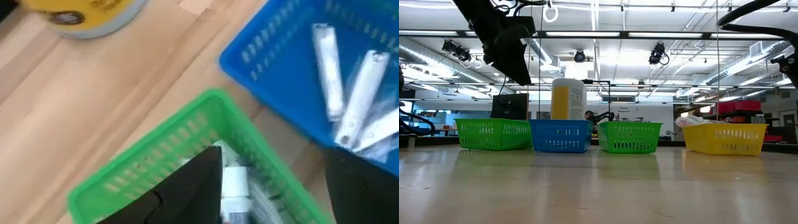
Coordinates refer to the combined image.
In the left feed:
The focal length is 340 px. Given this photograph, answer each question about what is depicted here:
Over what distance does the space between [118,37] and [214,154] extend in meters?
0.235

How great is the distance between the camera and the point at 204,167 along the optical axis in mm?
90

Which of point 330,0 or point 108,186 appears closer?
point 108,186

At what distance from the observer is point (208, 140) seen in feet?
0.791

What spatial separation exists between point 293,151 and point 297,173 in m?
0.016

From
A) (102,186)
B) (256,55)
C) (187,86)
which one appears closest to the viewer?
(102,186)

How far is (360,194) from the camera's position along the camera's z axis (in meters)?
0.077

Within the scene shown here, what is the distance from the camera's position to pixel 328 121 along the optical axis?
0.240m

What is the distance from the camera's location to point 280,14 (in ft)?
0.767

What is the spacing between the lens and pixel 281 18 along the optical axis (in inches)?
9.30

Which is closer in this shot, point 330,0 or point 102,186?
point 102,186

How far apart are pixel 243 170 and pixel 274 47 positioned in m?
0.096

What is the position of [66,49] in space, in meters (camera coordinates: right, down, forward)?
(-0.116, -0.055, 0.318)

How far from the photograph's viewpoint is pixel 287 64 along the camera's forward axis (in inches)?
10.27

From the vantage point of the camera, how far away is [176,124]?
0.212 m

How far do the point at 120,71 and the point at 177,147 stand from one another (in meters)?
0.102

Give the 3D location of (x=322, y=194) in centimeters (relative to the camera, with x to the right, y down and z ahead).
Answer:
(8.5, 5.7, 22.9)
